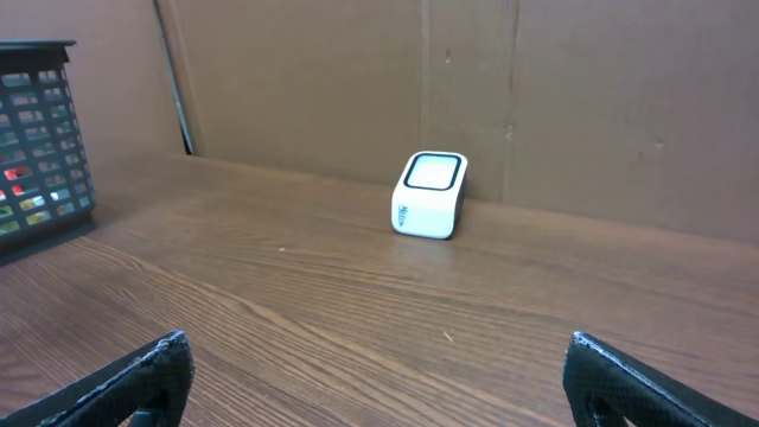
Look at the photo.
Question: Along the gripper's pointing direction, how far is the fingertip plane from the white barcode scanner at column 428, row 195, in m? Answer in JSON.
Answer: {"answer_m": 0.414}

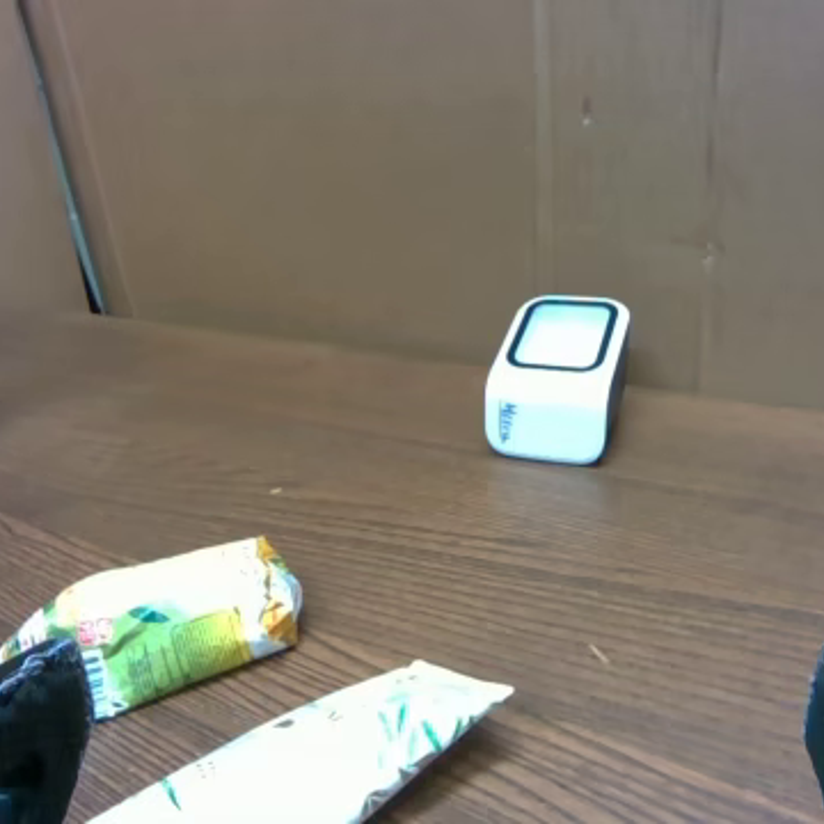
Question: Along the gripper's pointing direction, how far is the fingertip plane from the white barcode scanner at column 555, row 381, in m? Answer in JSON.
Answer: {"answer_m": 0.412}

